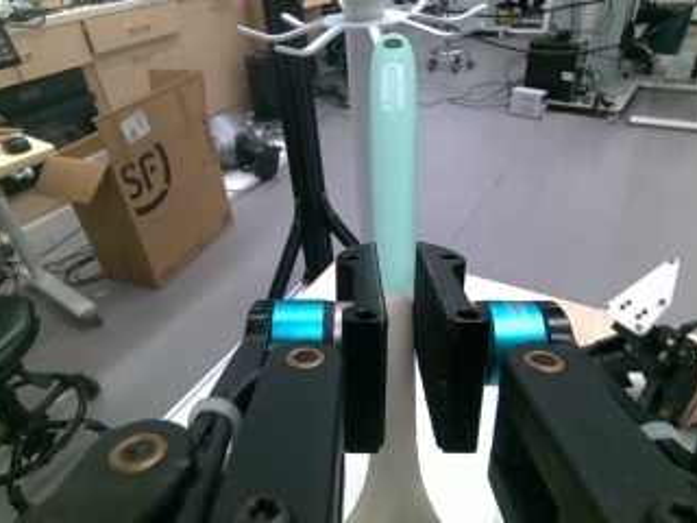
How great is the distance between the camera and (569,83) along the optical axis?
9.387 ft

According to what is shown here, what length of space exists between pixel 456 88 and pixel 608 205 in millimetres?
1778

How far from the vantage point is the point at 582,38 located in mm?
2877

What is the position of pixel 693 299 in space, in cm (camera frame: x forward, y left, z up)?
(152.3, -112.5, -12.4)

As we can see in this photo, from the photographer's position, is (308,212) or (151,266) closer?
(308,212)

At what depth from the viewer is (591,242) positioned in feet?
5.967

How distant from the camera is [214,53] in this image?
9.687 feet

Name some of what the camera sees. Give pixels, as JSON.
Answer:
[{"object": "mint-green handle", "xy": [390, 164]}]

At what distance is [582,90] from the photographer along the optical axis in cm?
293.5

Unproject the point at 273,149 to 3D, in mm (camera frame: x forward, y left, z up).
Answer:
(2419, 384, 573)

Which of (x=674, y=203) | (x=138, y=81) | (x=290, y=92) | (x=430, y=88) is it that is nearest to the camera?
(x=290, y=92)

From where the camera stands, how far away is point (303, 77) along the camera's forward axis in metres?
1.346

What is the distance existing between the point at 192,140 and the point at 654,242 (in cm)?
180.9

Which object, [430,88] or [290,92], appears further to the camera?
[430,88]

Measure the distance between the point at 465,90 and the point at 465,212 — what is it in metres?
1.699

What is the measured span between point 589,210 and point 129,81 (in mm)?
2355

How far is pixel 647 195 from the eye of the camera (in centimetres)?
207.2

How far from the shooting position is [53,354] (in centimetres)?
153.9
